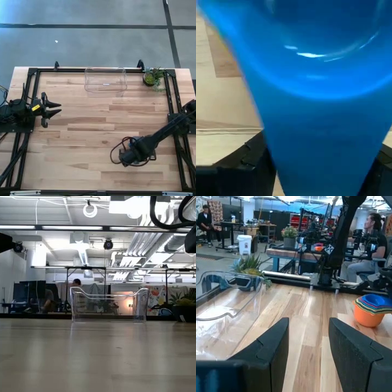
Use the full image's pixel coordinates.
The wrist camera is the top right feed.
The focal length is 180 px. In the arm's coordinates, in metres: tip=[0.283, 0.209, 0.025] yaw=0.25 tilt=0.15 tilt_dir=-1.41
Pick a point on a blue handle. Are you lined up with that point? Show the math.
Blue handle: pixel (321, 158)
Where the gripper would land: (309, 128)
Gap right in the picture ≈ 0.001 m
Gap up in the picture ≈ 0.017 m (as if seen from straight overhead; perspective puts the point's pixel below the landing spot)
Picture right, in the arm's axes = (cos(yaw), sin(yaw)) = (cos(0.25), sin(0.25)) = (0.969, 0.247)
Picture up, in the arm's axes = (-sin(yaw), cos(yaw)) = (-0.247, 0.969)
Move = gap right × picture right + gap up × picture up = 0.001 × (0.969, 0.247) + 0.017 × (-0.247, 0.969) = (-0.003, 0.017) m
New position = tip + move = (0.283, 0.209) + (-0.003, 0.017) = (0.280, 0.226) m
Distance to move = √((-0.003)² + 0.017²) = 0.017 m
Lined up (within 0.02 m)? 0.017 < 0.02, so yes
